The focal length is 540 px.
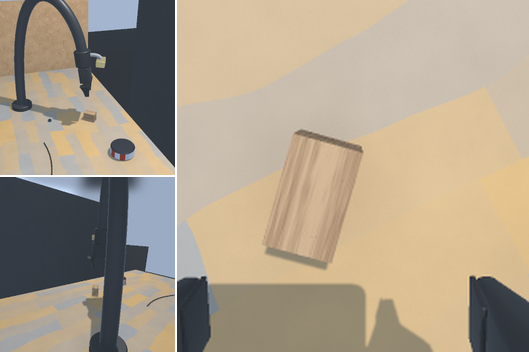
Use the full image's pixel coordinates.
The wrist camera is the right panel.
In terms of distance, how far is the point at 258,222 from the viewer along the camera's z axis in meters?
0.259

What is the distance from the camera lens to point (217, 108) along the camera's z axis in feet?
0.826

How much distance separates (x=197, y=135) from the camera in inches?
9.98

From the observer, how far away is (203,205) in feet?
0.846

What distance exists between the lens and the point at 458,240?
26.1 cm

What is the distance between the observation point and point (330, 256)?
226mm

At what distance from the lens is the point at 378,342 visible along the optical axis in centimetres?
26.8
